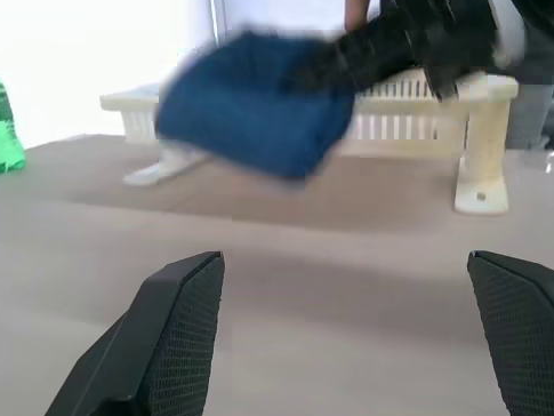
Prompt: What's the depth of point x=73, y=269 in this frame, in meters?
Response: The depth is 0.326 m.

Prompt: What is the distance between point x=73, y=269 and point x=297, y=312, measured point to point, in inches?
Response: Close to 6.9 in.

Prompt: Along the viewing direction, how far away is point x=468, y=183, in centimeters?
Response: Point x=468, y=183 sits about 41.0 cm away.

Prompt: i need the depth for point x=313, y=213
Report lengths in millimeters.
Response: About 390 mm from the camera.

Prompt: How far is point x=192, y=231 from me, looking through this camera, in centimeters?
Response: Roughly 37.5 cm.

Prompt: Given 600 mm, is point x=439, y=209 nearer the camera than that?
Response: yes

